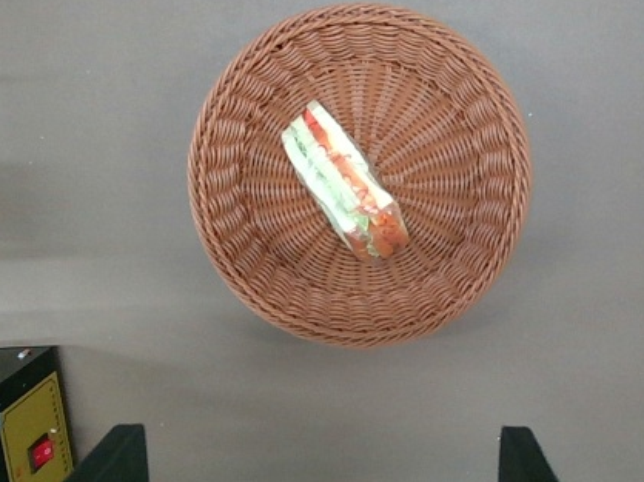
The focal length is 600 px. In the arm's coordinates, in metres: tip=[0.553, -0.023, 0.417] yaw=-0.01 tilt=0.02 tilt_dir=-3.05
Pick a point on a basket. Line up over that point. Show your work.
Basket: pixel (447, 159)
Spot straight below the gripper: (362, 247)
Offset right in the image ≈ 0.075 m
Offset up in the image ≈ 0.063 m
Image right, in the arm's axes = (cos(yaw), sin(yaw)) = (cos(-0.01), sin(-0.01)) = (1.000, -0.010)
Image up, in the arm's axes = (-sin(yaw), cos(yaw)) = (0.010, 1.000)
Move = offset right * image right + offset up * image up = 0.075 * (1.000, -0.010) + 0.063 * (0.010, 1.000) = (0.076, 0.062) m
New position = tip + move = (0.553, -0.023) + (0.076, 0.062) = (0.629, 0.039) m
Distance to move = sqrt(0.076^2 + 0.062^2) = 0.098 m
Lined up before moving (within 0.02 m)? 0.098 >= 0.02, so no
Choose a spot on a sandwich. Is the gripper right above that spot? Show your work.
Sandwich: pixel (342, 182)
Spot straight below the gripper: (362, 247)
Offset right in the image ≈ -0.014 m
Offset up in the image ≈ 0.049 m
Image right, in the arm's axes = (cos(yaw), sin(yaw)) = (cos(-0.01), sin(-0.01)) = (1.000, -0.010)
Image up, in the arm's axes = (-sin(yaw), cos(yaw)) = (0.010, 1.000)
Move = offset right * image right + offset up * image up = -0.014 * (1.000, -0.010) + 0.049 * (0.010, 1.000) = (-0.014, 0.049) m
New position = tip + move = (0.553, -0.023) + (-0.014, 0.049) = (0.539, 0.026) m
Distance to move = sqrt((-0.014)^2 + 0.049^2) = 0.051 m
Lined up (within 0.02 m)? 0.051 >= 0.02, so no
